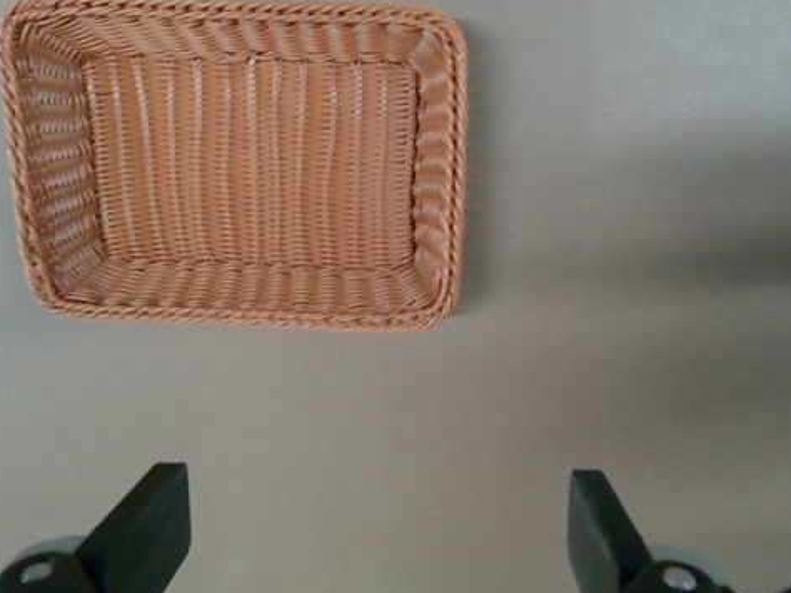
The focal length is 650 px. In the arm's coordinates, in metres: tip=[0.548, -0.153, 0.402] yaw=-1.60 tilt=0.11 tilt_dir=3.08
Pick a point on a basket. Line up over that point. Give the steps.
Basket: at (232, 161)
Where the gripper would land: (410, 239)
Gap right in the picture ≈ -0.149 m
Gap up in the picture ≈ 0.071 m
Picture right, in the arm's axes = (cos(yaw), sin(yaw)) = (cos(-1.60), sin(-1.60)) = (-0.029, -1.000)
Picture up, in the arm's axes = (-sin(yaw), cos(yaw)) = (1.000, -0.029)
Move = gap right × picture right + gap up × picture up = -0.149 × (-0.029, -1.000) + 0.071 × (1.000, -0.029) = (0.075, 0.147) m
New position = tip + move = (0.548, -0.153) + (0.075, 0.147) = (0.623, -0.006) m
Distance to move = √(0.075² + 0.147²) = 0.165 m
Lined up before moving (within 0.02 m)? 0.165 ≥ 0.02, so no
